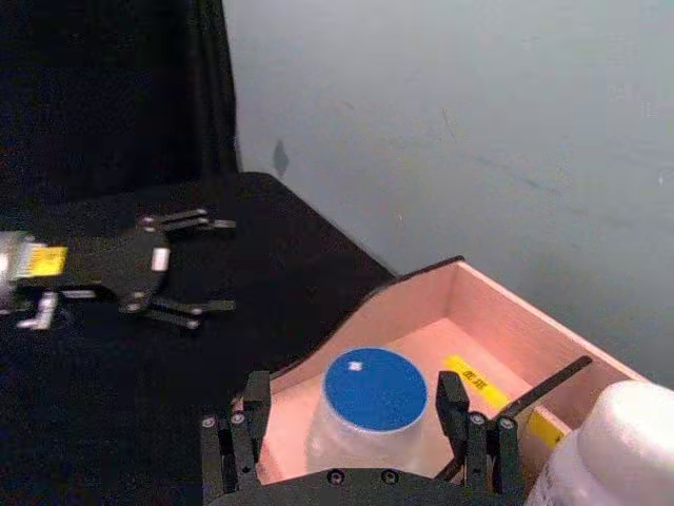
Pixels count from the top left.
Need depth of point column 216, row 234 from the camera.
34.5 cm
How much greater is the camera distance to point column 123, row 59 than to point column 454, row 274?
44.1 cm
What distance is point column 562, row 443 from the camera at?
16.3 cm
